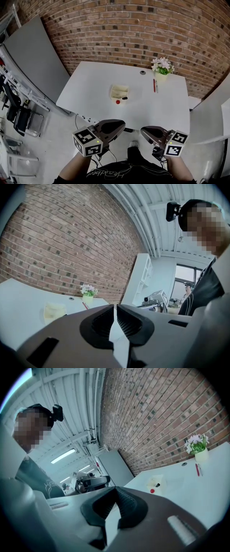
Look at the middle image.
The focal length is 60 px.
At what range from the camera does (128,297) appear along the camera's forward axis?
1220 mm

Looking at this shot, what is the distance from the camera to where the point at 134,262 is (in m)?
1.438

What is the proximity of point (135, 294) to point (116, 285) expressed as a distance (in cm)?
43.7

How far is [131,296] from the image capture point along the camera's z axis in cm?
119.4

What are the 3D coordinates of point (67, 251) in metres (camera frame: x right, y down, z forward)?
(-0.494, -0.252, 0.496)

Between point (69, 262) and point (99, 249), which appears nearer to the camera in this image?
point (69, 262)

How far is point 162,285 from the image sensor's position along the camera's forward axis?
1786mm

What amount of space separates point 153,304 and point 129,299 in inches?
43.21

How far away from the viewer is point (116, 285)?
45.16 inches

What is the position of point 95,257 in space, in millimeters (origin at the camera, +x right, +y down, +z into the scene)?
(-254, -245, 736)

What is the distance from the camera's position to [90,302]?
2.039 feet

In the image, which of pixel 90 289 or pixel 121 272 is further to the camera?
pixel 121 272

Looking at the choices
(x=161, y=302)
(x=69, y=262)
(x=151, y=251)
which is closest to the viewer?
(x=161, y=302)

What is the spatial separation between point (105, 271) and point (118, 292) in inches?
23.03

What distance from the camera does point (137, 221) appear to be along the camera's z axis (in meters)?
1.073

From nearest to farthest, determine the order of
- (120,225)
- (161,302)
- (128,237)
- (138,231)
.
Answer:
(161,302)
(120,225)
(128,237)
(138,231)

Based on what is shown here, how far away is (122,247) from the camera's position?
1.029 metres

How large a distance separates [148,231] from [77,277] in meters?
1.820

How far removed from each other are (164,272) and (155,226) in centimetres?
170.2

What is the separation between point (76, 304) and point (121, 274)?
0.902m

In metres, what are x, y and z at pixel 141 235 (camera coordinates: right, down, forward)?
(0.782, -1.226, 1.438)

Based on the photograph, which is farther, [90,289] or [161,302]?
[90,289]

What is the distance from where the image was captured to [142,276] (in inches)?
46.10
